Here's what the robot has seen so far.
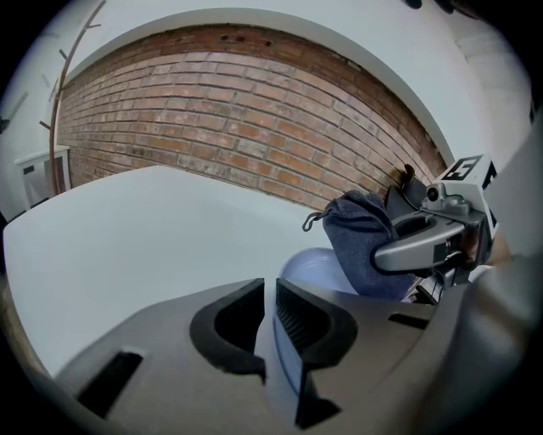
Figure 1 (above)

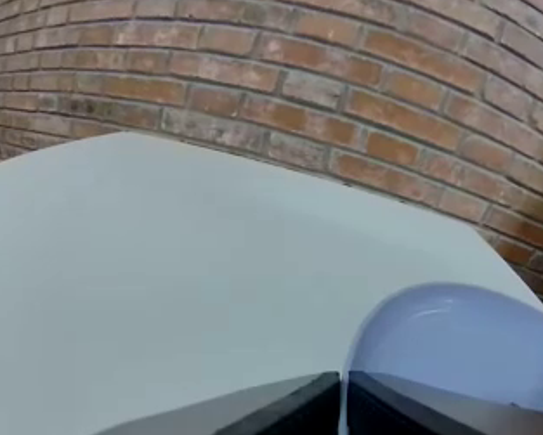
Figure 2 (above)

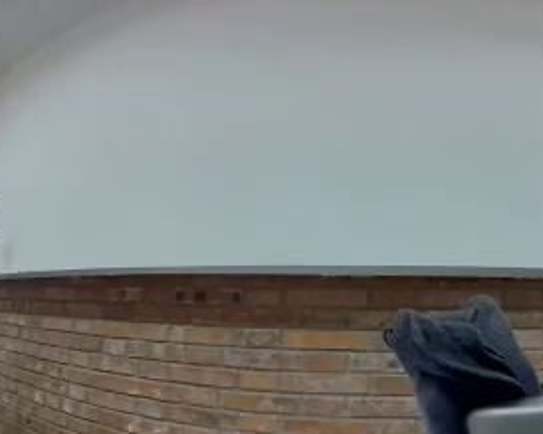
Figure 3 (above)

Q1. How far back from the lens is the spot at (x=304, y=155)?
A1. around 81.4 cm

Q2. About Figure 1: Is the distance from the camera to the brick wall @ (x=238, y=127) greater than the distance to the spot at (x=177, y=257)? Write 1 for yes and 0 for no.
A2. 1

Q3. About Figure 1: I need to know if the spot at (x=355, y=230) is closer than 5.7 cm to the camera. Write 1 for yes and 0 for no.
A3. 0

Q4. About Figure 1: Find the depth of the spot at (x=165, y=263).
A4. around 13.1 cm

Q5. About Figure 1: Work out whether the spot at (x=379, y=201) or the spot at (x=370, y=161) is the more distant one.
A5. the spot at (x=370, y=161)

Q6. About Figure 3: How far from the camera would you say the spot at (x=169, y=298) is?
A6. around 96.8 cm

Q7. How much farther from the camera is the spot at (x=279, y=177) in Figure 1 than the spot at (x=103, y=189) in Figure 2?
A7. 19.4 cm

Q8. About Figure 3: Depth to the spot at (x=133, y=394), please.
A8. around 88.3 cm

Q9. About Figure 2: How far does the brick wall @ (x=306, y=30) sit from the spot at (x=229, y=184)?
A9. around 31.8 cm

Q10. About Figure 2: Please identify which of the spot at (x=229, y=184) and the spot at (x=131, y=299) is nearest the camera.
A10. the spot at (x=131, y=299)

